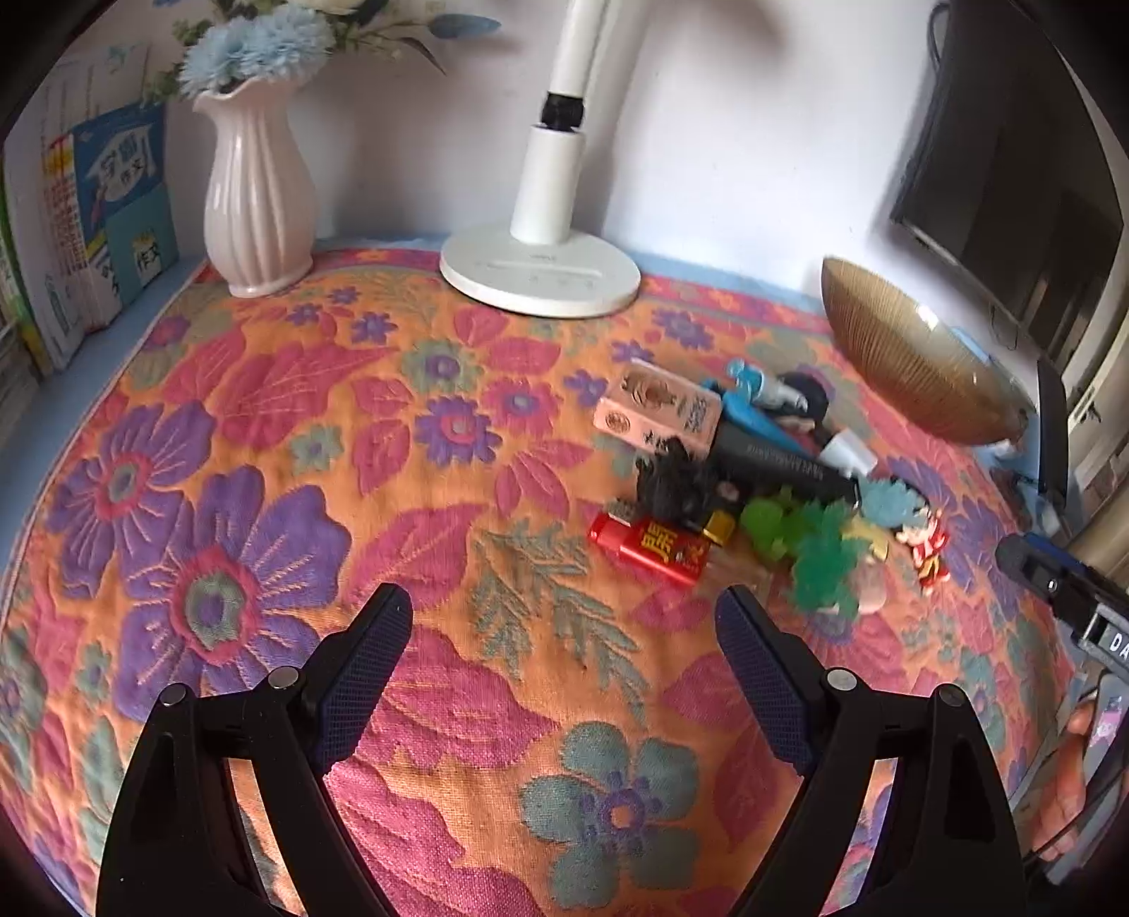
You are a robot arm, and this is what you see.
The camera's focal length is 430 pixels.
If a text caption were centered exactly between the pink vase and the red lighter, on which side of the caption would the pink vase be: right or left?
Left.
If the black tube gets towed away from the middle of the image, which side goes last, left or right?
Left.
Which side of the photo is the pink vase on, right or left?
Left.
